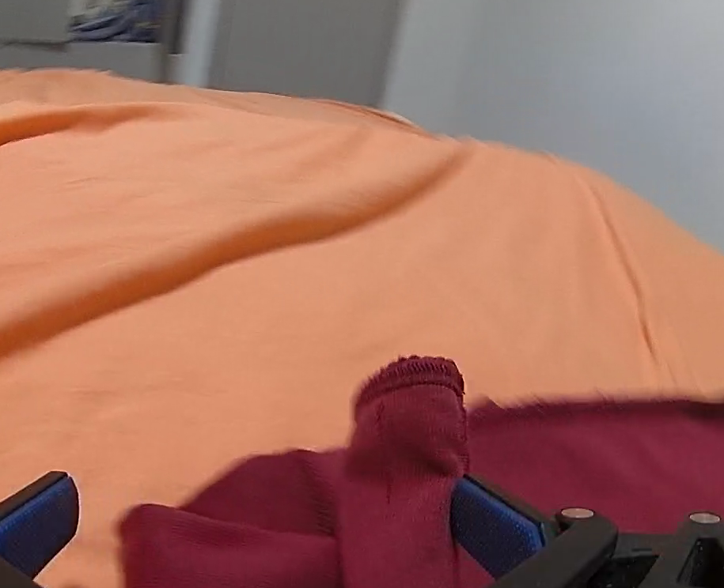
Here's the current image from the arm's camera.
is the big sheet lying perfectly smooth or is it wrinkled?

wrinkled, with a few folds

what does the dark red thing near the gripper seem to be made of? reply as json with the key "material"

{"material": "fabric"}

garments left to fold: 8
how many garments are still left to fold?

there are 8 garments left to fold.

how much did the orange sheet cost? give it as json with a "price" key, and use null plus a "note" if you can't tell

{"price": null, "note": "can't tell the price from the photo"}

Of the spot at pixel (34,303) and the spot at pixel (294,60), which sits deeper in the scene?

spot at pixel (294,60)

For my depth test, please say which of the dark red small garment located at (615,500) and the orange bedsheet located at (102,263) is the farther object.

orange bedsheet

